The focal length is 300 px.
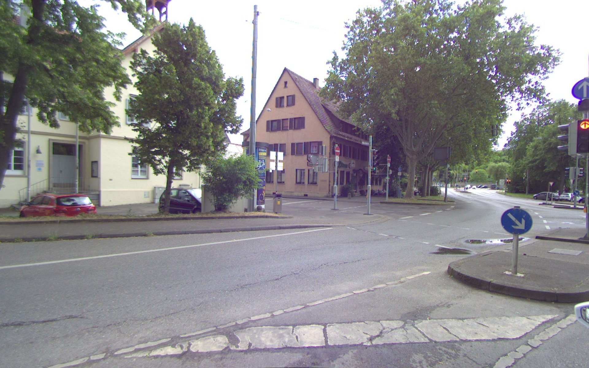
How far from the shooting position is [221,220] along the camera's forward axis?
1010cm

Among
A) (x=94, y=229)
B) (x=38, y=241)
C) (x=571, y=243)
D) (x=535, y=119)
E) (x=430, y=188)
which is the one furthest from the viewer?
(x=535, y=119)

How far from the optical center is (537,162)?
59.9m

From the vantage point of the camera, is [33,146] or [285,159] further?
[285,159]

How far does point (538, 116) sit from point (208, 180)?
86.9 meters

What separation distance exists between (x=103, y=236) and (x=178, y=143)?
505cm

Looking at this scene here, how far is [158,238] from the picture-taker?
7.62 m

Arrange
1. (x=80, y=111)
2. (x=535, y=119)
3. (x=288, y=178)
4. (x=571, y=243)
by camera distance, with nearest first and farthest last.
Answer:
(x=571, y=243), (x=80, y=111), (x=288, y=178), (x=535, y=119)

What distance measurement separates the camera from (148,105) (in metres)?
10.3

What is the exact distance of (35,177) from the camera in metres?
19.7

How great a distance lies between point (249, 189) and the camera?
48.2 ft

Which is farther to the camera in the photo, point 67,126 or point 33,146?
point 67,126

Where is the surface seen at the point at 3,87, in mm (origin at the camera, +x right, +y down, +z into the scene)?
(-10659, -3452, 10983)

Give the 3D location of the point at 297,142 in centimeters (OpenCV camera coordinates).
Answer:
(5, -487, 3461)

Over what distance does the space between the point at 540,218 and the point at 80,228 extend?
18.8 meters

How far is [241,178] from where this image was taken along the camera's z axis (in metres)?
12.5

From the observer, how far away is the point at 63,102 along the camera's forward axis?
12.4 meters

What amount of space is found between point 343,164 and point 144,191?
21347mm

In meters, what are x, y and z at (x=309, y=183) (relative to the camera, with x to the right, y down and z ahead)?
(1.41, -0.28, 33.56)

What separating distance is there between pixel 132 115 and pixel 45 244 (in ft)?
24.0

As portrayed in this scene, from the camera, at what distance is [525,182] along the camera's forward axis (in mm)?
78554

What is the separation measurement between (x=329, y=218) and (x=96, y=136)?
17.6 meters

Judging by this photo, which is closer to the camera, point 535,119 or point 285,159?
point 285,159
